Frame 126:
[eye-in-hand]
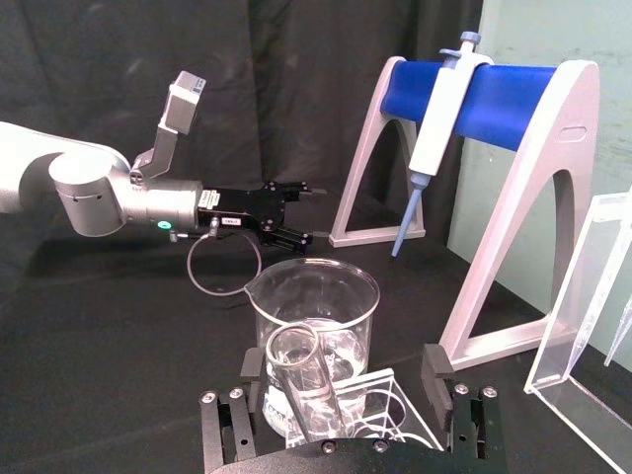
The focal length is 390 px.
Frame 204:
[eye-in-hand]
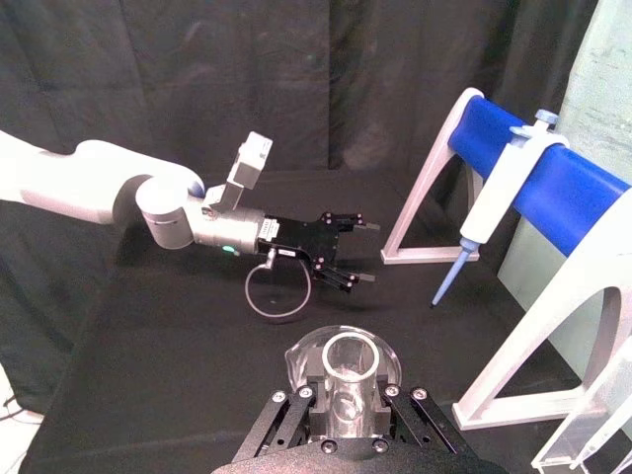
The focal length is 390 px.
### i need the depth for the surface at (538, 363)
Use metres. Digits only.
0.483

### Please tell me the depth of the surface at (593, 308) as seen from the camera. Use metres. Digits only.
0.773

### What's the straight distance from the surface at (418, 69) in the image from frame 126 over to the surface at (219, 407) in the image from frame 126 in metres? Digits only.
0.451

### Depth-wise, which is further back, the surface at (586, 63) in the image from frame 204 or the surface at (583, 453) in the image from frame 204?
surface at (586, 63) in the image from frame 204

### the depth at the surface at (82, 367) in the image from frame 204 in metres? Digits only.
0.450

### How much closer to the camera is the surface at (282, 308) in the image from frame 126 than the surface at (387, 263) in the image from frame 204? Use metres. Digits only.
0.314

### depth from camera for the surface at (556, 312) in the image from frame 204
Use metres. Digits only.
0.315

